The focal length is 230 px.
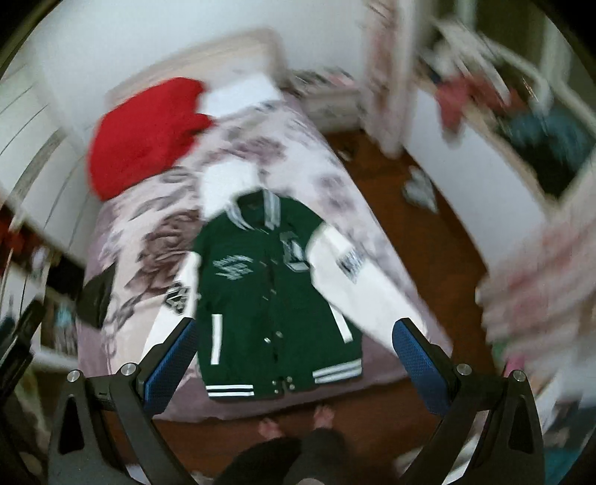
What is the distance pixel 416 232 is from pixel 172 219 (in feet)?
4.13

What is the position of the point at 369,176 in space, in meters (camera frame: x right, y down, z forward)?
(0.479, -0.518, 1.444)

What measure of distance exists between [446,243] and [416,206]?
29.7 cm

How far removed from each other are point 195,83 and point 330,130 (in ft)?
3.59

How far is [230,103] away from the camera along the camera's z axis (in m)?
1.20

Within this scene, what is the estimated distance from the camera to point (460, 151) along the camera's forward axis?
93.2cm

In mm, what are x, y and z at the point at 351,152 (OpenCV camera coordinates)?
(391, -740, 1560)

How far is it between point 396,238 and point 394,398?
0.83 meters

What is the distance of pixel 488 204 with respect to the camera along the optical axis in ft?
2.82

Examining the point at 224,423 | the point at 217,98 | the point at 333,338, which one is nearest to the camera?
the point at 333,338

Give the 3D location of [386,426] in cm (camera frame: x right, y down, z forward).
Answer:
(38.5, 75.6, 75.0)

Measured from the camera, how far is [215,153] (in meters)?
1.04

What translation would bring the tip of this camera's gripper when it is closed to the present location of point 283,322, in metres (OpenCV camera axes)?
(-0.039, 0.140, 0.451)

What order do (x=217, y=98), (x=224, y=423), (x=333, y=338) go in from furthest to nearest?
(x=217, y=98)
(x=224, y=423)
(x=333, y=338)

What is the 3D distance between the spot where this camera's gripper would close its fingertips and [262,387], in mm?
499

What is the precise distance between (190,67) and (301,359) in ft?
5.97

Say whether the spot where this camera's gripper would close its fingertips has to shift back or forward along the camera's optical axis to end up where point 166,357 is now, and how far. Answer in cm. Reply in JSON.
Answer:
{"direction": "back", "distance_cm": 4.8}

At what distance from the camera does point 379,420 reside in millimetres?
769

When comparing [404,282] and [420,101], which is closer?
[404,282]

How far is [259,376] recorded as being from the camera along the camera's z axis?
1.721ft

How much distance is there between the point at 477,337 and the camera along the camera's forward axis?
901 millimetres

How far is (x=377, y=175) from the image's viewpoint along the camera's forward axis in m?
1.44

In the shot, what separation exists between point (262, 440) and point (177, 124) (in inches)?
65.23

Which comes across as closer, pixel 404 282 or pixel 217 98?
pixel 404 282

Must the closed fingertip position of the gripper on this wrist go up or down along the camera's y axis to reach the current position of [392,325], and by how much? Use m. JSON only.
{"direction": "down", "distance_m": 0.151}

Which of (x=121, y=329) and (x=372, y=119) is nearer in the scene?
(x=121, y=329)

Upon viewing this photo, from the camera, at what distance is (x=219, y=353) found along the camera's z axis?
1.859 feet
